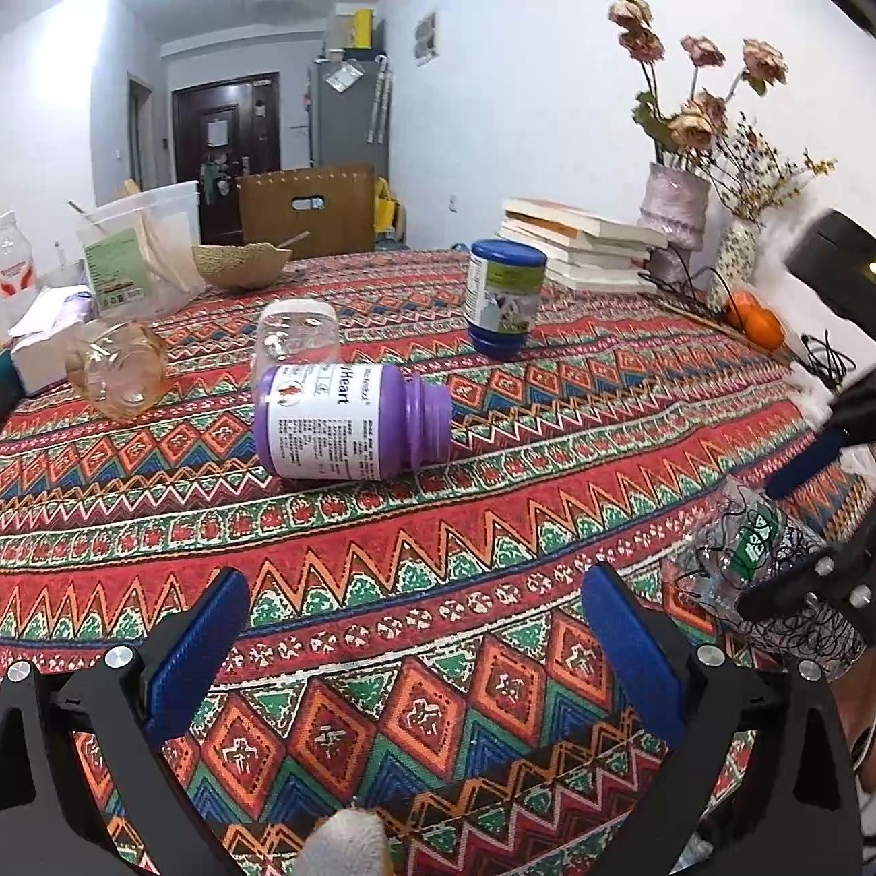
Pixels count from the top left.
Prompt: Sweeping your eyes across this photo in one direction, from which side, left or right, should you start so that the blue-lidded jar is seen before the purple bottle near (337, 421)?
Response: right

Prompt: A rope from the camera is just long enough to reach the purple bottle near (337, 421). Would it reach the blue-lidded jar too?
Response: no

Prompt: After swapping the blue-lidded jar with the purple bottle near (337, 421), is the purple bottle near (337, 421) on the right or left side of the blue-lidded jar, as seen by the camera?
Response: right

Prompt: If the camera swivels sideways, in which direction, right or left, does the plastic tub near (146, 281) get centred before it is lost?
Response: left

Prompt: From the viewpoint of someone looking out from the camera, is the plastic tub near (146, 281) on their right or left?
Response: left

